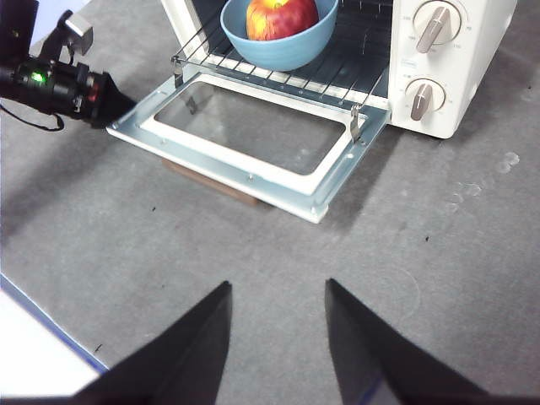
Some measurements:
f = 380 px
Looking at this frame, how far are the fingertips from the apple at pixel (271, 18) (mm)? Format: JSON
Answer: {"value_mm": 315}
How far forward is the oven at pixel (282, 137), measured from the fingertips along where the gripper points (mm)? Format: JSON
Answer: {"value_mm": 370}
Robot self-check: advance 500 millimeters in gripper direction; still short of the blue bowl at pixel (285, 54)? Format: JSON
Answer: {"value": false}
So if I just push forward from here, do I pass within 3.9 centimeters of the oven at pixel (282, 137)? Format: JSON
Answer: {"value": true}
